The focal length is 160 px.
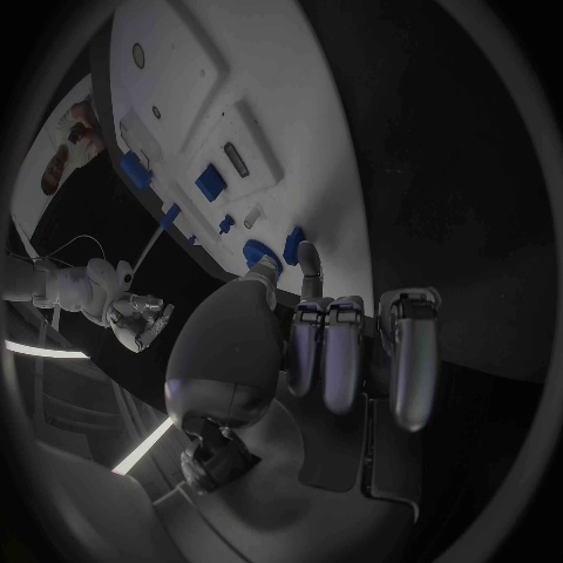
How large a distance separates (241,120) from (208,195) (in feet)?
0.229

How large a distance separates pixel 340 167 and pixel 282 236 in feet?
0.322

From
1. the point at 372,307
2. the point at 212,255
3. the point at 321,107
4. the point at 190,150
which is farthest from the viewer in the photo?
the point at 212,255

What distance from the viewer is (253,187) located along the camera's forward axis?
12.3 centimetres

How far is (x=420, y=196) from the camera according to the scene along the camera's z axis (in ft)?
0.233

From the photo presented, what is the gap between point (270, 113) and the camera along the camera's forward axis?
0.253 ft

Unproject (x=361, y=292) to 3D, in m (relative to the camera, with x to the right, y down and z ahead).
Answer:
(0.089, 0.009, 0.169)

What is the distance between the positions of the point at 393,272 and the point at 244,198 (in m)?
0.161

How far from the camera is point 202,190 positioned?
0.128 meters

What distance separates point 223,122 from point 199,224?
0.621 ft

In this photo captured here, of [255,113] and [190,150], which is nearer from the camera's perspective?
[255,113]

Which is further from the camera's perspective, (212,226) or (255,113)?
(212,226)

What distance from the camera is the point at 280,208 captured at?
141 millimetres

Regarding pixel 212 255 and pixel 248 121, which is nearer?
pixel 248 121

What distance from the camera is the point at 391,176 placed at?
0.248 ft

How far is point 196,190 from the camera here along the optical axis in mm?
189

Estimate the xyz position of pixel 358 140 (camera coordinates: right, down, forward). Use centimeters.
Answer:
(4.2, -6.5, 7.1)

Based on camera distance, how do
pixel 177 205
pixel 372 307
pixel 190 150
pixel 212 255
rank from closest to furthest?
pixel 190 150 < pixel 372 307 < pixel 177 205 < pixel 212 255

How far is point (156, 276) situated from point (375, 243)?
1.538 metres

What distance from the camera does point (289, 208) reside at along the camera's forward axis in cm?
13.5

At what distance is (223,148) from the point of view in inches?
4.05

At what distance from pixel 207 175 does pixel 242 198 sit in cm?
4.3

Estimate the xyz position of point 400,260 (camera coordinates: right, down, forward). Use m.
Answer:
(0.102, -0.015, 0.117)
